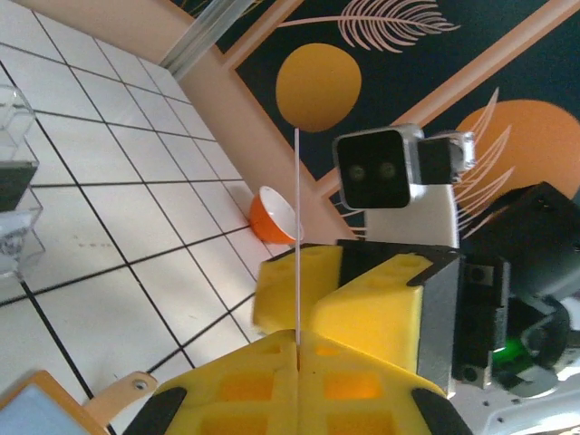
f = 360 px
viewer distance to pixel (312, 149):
74.6 cm
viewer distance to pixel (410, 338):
11.8 cm
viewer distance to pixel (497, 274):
16.3 cm
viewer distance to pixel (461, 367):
16.2 cm
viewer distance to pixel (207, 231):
51.6 cm
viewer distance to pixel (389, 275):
13.4 cm
